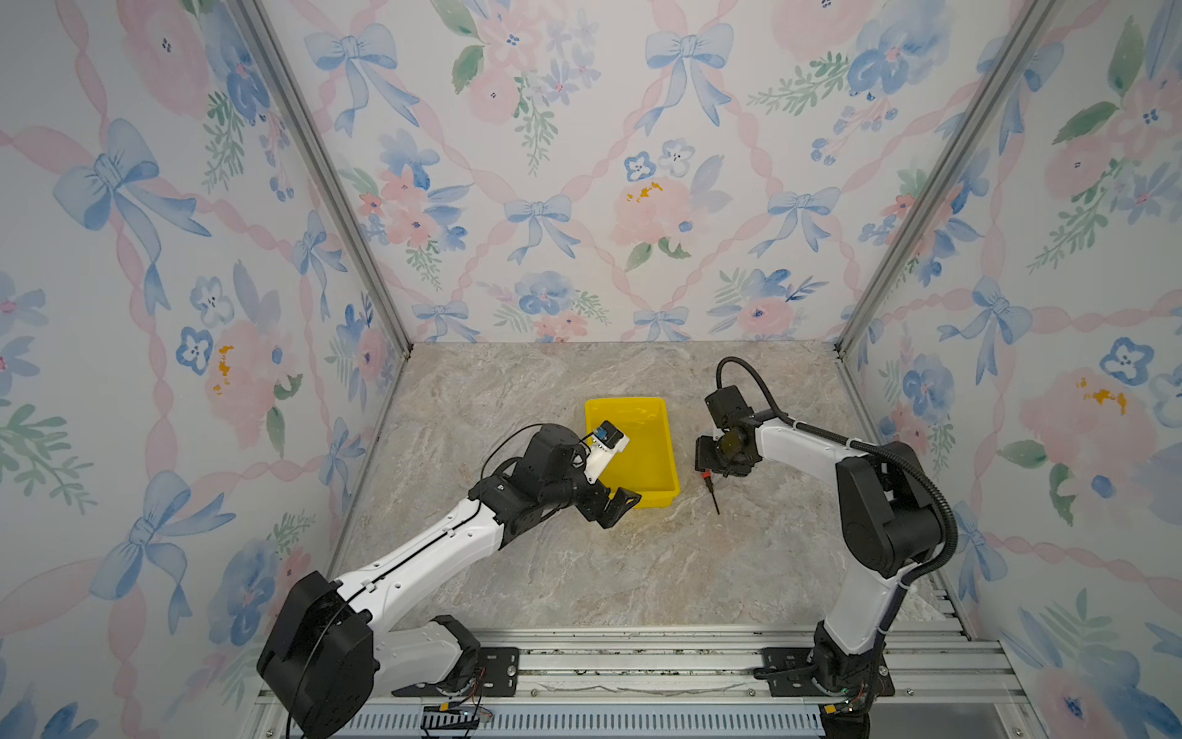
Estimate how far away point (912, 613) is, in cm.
81.7
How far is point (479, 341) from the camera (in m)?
1.25
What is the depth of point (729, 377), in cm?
115.7
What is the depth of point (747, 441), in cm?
72.5
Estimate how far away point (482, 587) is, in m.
0.84
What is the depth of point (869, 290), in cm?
110.3
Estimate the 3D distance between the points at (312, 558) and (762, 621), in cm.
83.8
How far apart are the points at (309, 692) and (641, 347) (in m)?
0.98
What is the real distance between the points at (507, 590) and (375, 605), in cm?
44.5
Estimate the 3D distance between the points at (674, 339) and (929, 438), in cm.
61.4
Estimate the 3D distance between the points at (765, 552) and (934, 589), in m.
0.31
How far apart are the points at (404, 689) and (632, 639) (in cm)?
38.0
